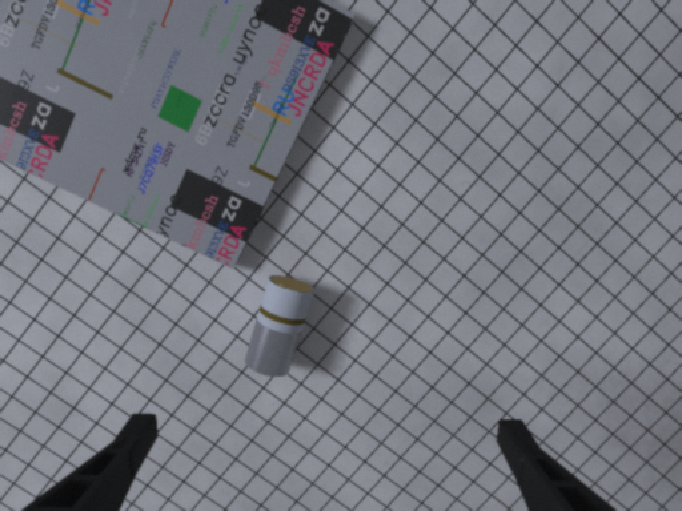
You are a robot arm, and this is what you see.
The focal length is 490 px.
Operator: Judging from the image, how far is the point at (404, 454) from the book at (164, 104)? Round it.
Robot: approx. 25cm
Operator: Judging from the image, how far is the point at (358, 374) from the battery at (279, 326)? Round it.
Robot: approx. 7cm
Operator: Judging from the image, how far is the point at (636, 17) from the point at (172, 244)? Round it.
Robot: approx. 28cm
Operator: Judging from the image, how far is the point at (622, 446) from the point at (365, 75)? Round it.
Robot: approx. 28cm
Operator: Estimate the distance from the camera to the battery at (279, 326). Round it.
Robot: approx. 26cm
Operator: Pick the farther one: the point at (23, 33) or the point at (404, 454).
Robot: the point at (404, 454)
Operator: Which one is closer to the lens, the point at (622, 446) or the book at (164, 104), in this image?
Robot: the book at (164, 104)
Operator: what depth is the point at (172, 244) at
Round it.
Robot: approx. 27cm
